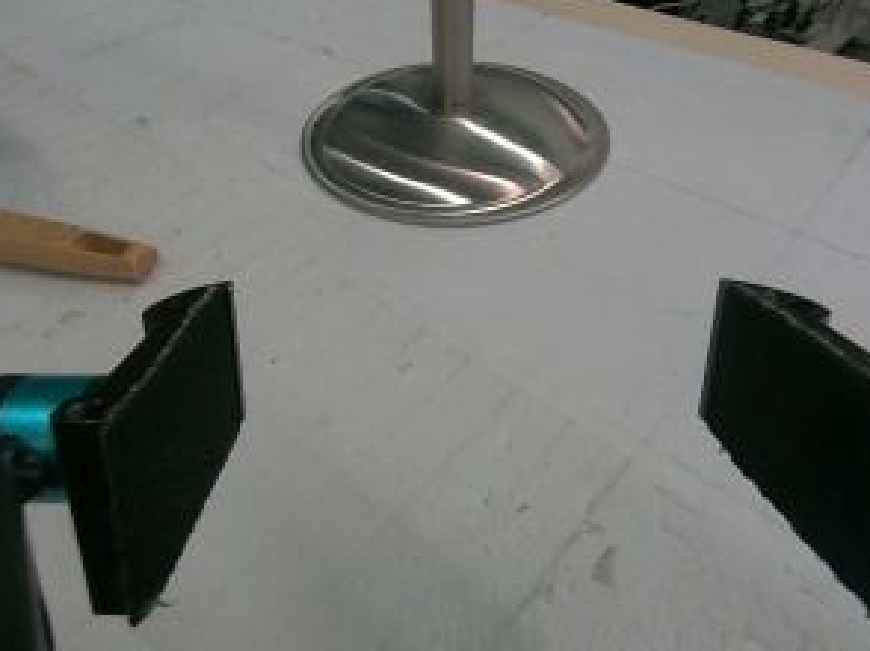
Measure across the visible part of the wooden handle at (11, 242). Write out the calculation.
Actual size ≈ 1.9 cm
Endpoints: (8, 261), (17, 214)
Size in pixels = √((17 − 8)² + (261 − 214)²) = 48 px
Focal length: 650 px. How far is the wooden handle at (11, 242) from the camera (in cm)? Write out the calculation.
Distance from the camera = focal length × actual size / size in pixels = 650 × 1.9 / 48 = 25.7 cm
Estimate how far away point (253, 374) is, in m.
0.213
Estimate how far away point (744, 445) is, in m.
0.095
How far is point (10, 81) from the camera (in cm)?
38.7
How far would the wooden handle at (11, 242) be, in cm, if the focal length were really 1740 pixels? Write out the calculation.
Distance from the camera = focal length × actual size / size in pixels = 1740 × 1.9 / 48 = 68.9 cm
